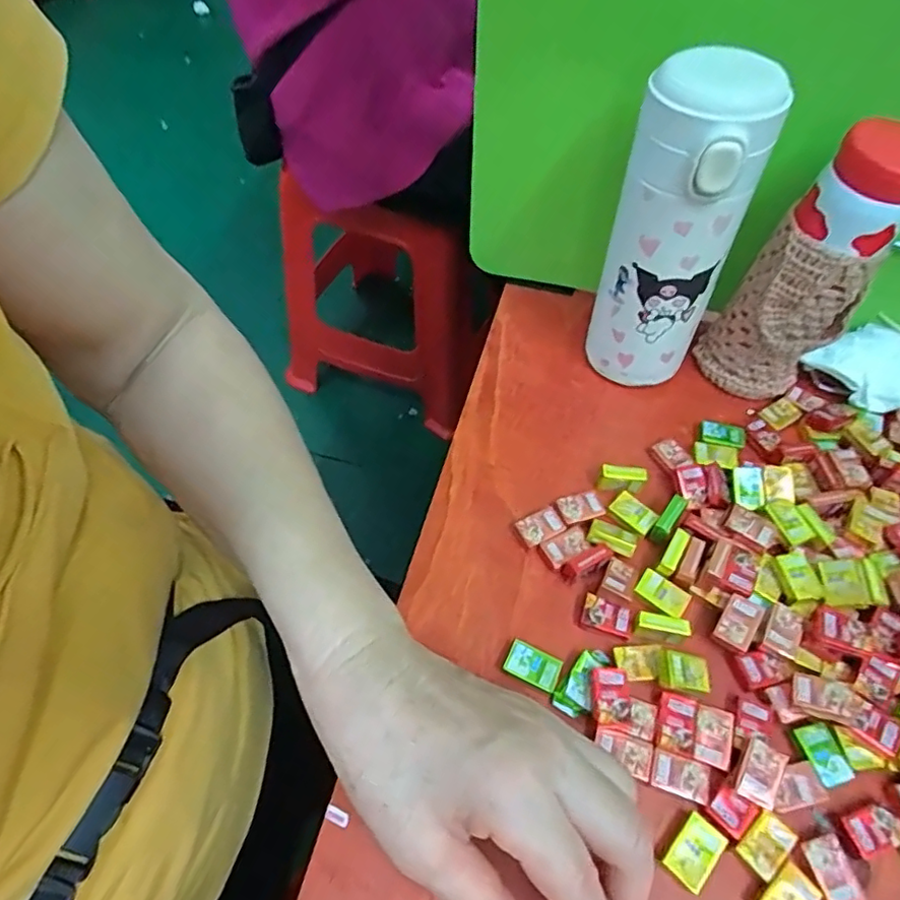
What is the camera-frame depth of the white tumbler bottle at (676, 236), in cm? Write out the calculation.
Edge pixels: (737, 47), (605, 379)
Actual size parallel to the image plane ≈ 19.5 cm
Size in pixels = √((737 − 605)² + (379 − 47)²) = 357 px
Focal length ≈ 610 px
Depth = focal length × actual size ÷ size in pixels = 610 × 19.5 ÷ 357 = 33.3 cm
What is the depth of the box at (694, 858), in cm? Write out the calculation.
Edge pixels: (712, 824), (677, 880)
Actual size parallel to the image plane ≈ 2.7 cm
Size in pixels = √((712 − 677)² + (880 − 824)²) = 66 px
Depth = focal length × actual size ÷ size in pixels = 610 × 2.7 ÷ 66 = 25.0 cm
